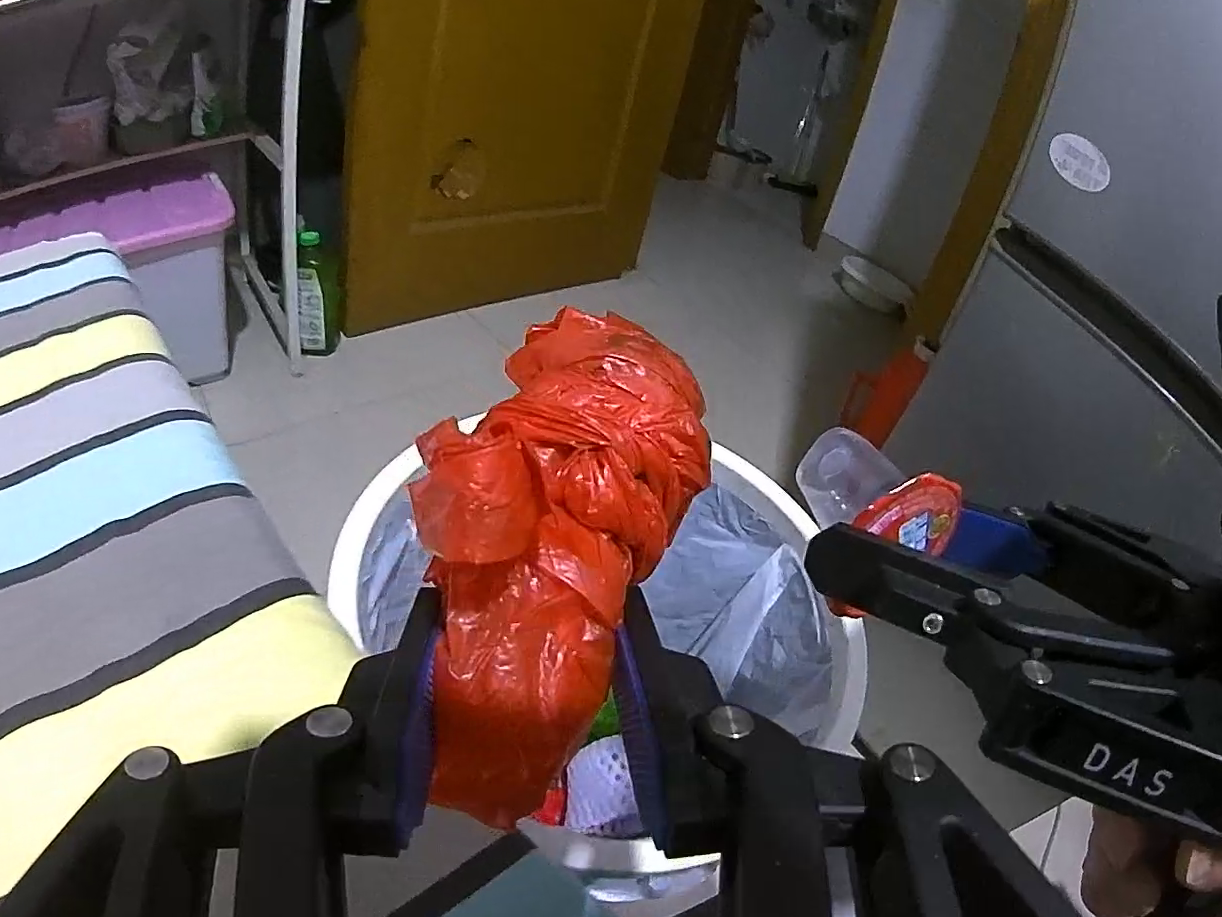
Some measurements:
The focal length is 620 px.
1. Keeping the lilac-lidded storage box near (x=138, y=224) where it is, which way must the knotted red bag near (x=549, y=566) be moved to reach it, right or left?
left
2. Is the width of the knotted red bag near (x=549, y=566) under 2 centimetres?
no
3. Which horizontal direction in the frame leads the knotted red bag near (x=549, y=566) to the green bottle?
left
4. To get to the green bottle, does the knotted red bag near (x=549, y=566) need to travel up or down in the frame?
up
5. If a person carried the lilac-lidded storage box near (x=138, y=224) to the knotted red bag near (x=549, y=566), would they be moving it farther from the camera or closer to the camera?
closer
